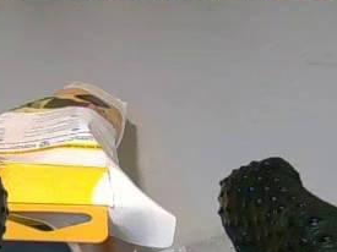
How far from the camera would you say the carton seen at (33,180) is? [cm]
Around 19.7 centimetres

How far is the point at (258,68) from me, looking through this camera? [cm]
Around 42.0 centimetres

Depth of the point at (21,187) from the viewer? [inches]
Around 7.6 inches

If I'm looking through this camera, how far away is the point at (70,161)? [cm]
Around 20.6 centimetres

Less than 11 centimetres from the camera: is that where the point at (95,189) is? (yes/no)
No

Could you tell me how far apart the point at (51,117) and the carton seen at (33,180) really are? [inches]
Around 2.3 inches

